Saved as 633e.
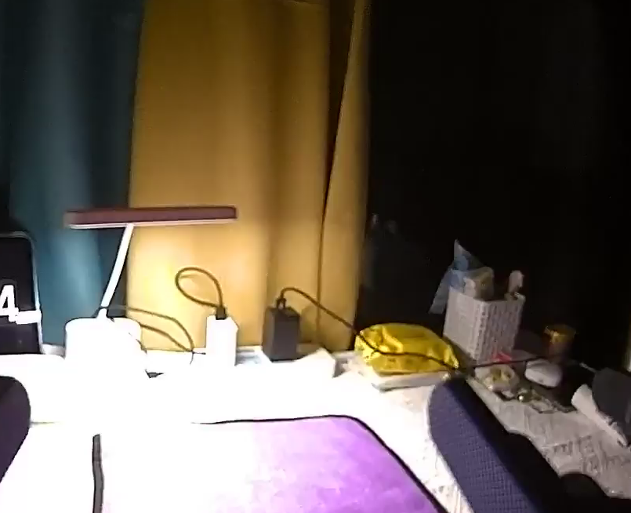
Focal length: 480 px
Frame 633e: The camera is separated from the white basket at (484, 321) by 67.7 centimetres.
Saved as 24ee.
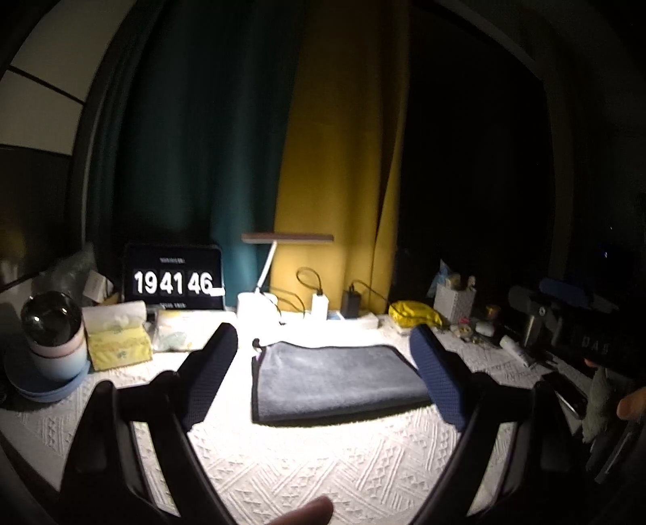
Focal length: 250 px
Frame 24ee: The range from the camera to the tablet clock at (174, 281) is 48.8 centimetres.
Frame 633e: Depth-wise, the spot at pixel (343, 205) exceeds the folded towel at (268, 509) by 27.4 centimetres.
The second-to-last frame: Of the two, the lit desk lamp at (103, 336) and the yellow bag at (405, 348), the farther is the yellow bag.
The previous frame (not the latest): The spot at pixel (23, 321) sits 50.1 centimetres from the camera.
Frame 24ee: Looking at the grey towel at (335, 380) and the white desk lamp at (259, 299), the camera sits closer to the grey towel.
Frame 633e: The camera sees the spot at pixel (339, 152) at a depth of 61.2 centimetres.
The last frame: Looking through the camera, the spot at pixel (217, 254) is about 56.3 centimetres away.
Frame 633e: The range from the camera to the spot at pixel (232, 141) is 57.9 centimetres.
